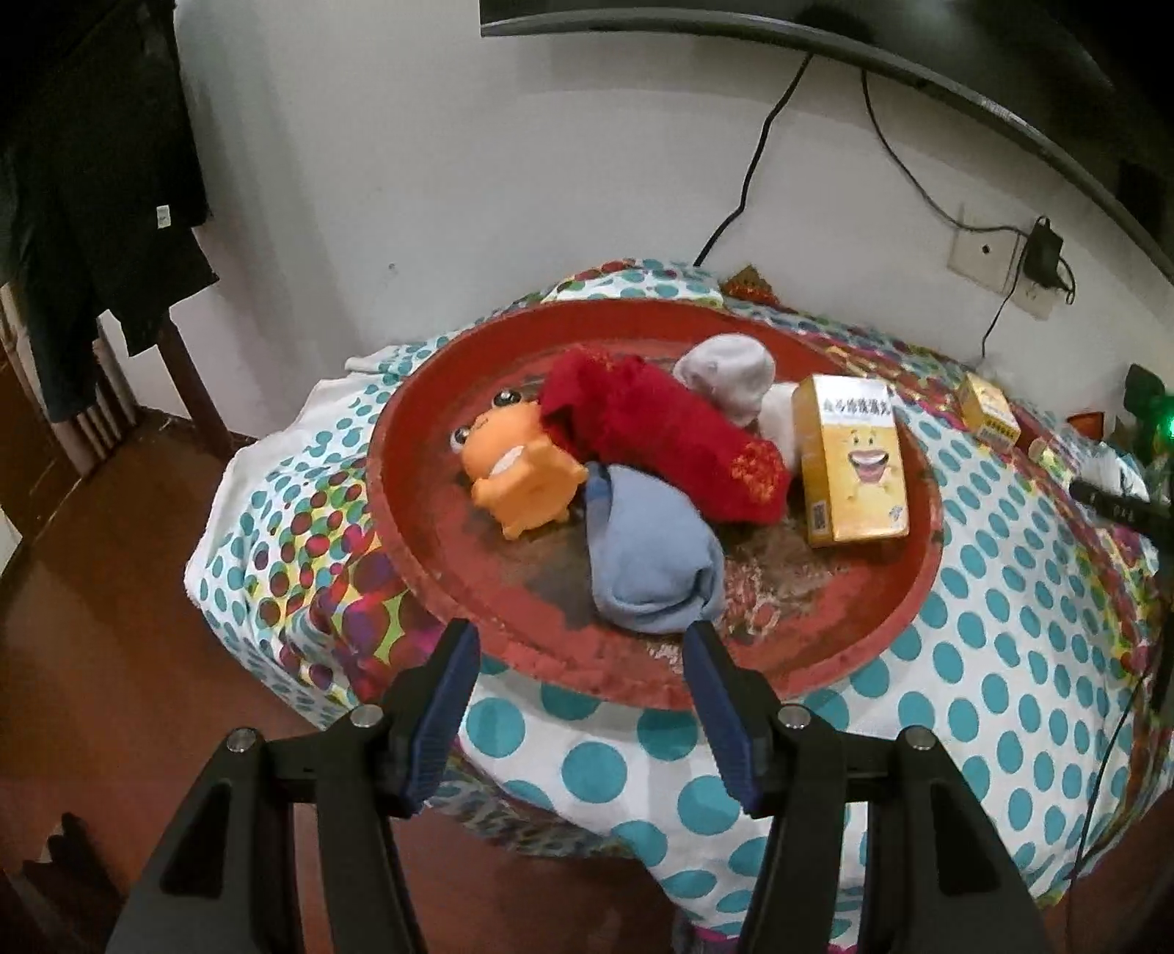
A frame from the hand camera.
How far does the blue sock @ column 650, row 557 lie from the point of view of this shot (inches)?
Around 6.8 inches.

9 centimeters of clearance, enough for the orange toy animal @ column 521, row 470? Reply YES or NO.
YES.

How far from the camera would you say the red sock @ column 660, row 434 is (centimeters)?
Around 19.6 centimeters.

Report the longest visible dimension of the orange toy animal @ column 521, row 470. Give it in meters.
Around 0.065 meters.

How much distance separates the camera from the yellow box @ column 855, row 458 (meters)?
Around 0.195 meters.

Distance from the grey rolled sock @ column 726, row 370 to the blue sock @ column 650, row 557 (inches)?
Around 3.6 inches.

